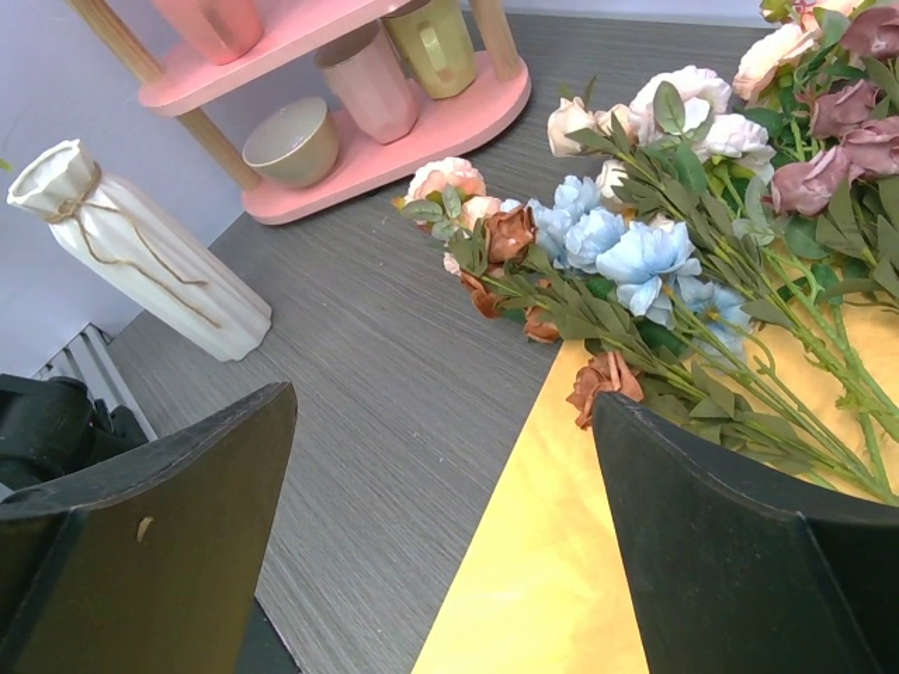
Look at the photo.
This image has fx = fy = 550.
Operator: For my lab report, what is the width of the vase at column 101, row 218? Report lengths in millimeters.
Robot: Around 78 mm across.
